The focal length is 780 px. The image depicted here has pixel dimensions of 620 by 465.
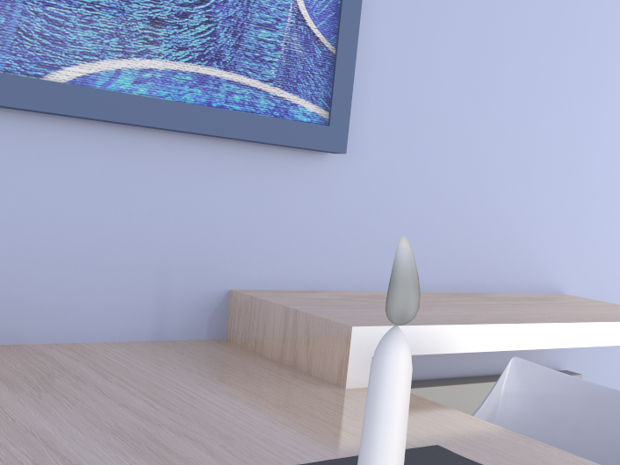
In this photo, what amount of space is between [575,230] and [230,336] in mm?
1349

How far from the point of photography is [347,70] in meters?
1.92

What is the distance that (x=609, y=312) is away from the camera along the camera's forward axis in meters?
2.21

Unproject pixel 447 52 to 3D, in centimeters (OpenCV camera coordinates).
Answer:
(38, -50, 221)

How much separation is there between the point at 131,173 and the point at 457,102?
3.33 feet

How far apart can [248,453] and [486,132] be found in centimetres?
153

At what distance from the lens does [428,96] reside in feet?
7.16

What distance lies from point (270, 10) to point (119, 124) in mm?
433

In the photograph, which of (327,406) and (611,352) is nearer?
(327,406)

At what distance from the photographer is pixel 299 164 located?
6.39 feet

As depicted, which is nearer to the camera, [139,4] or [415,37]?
[139,4]

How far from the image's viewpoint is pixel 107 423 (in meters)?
1.12

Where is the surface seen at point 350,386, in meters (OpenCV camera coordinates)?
(0.08, 0.30, 1.50)

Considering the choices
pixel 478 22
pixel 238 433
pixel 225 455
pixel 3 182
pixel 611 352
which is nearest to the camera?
pixel 225 455

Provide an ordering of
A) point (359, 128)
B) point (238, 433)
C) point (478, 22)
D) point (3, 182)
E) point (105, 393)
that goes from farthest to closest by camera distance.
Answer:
point (478, 22) → point (359, 128) → point (3, 182) → point (105, 393) → point (238, 433)

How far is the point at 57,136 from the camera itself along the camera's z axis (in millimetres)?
1579

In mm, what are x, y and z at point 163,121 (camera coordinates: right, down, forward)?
(-310, -235, 1641)

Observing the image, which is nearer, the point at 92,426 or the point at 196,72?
the point at 92,426

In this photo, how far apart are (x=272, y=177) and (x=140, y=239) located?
1.23 ft

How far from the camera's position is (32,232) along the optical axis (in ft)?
5.14

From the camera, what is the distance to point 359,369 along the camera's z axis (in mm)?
1515

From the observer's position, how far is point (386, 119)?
2102 millimetres

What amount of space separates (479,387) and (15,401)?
1.49 meters
